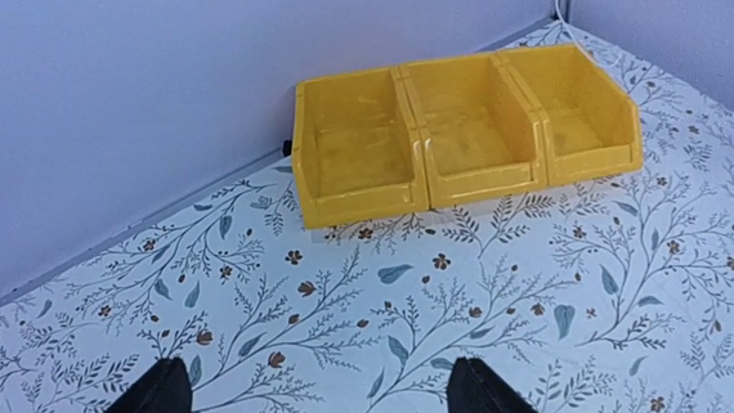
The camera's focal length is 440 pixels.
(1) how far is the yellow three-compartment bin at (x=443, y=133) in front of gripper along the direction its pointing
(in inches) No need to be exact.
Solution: 16 inches
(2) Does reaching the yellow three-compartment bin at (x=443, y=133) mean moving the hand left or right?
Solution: Right
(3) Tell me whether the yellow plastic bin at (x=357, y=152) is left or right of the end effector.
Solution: Right
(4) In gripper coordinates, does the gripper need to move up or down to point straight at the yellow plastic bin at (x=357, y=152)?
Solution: Down
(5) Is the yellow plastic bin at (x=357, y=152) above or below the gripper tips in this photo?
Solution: Above
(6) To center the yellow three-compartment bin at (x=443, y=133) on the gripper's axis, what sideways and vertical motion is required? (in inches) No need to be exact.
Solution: 6 inches right, 4 inches down
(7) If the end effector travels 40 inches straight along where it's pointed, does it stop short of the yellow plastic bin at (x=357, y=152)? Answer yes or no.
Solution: No
